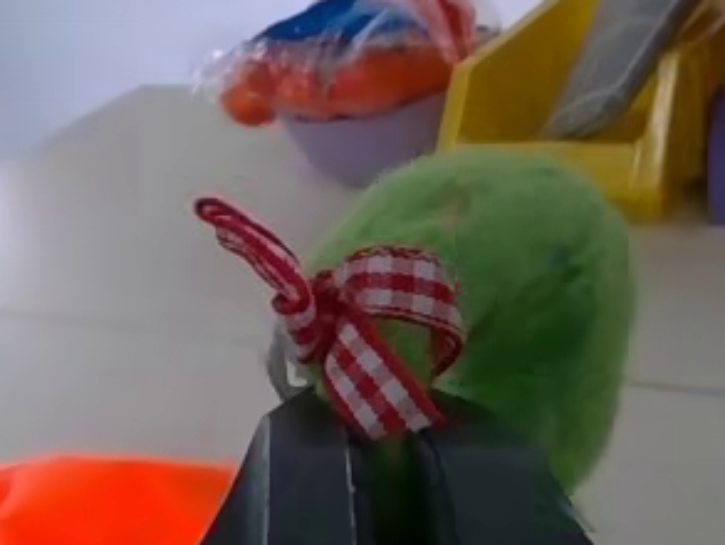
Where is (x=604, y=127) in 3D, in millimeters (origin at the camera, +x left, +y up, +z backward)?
(-112, 67, -472)

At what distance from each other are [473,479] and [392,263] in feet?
0.078

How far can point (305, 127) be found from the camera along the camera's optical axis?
1.887 feet

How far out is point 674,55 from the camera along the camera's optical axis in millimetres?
466

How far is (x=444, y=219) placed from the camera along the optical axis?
10.2 centimetres

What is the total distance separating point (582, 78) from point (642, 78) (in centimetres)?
4.3

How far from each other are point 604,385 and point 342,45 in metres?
0.436

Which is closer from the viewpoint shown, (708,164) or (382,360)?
(382,360)

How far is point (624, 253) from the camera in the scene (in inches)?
4.29

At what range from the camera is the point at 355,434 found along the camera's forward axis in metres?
0.083

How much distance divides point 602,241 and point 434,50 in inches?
17.85

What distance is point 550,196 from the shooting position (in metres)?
0.104

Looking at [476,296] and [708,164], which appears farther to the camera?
[708,164]

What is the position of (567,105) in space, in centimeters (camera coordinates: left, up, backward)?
(-10.2, 8.3, -50.6)

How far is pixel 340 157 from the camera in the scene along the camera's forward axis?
58.0 centimetres

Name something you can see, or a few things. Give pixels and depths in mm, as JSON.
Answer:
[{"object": "green ball", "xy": [508, 298], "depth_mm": 102}]

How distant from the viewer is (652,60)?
0.464 metres
